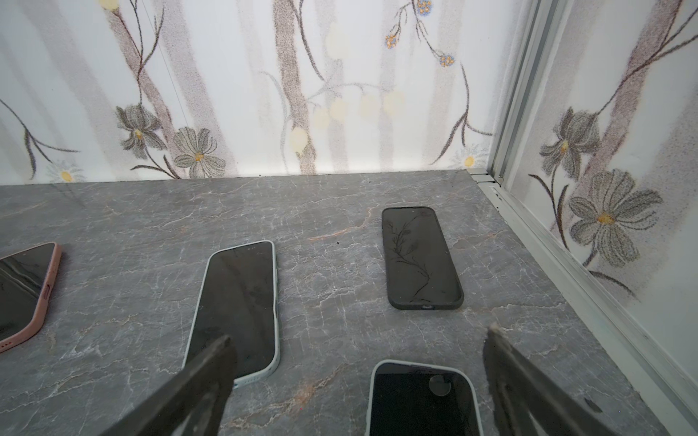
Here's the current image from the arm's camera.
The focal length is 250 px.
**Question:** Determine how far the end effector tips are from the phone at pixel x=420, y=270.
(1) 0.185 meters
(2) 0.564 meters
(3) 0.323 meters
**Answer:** 1

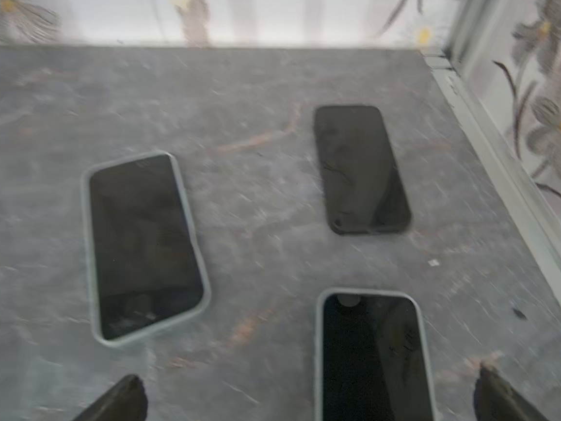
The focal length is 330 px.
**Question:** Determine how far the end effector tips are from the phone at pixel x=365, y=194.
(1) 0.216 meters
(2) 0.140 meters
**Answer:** 1

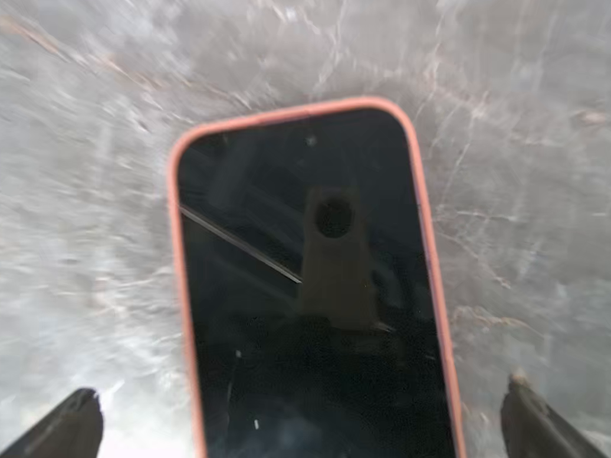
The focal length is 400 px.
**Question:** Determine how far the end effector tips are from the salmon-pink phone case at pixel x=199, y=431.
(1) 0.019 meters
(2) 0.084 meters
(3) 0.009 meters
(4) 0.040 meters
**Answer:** 4

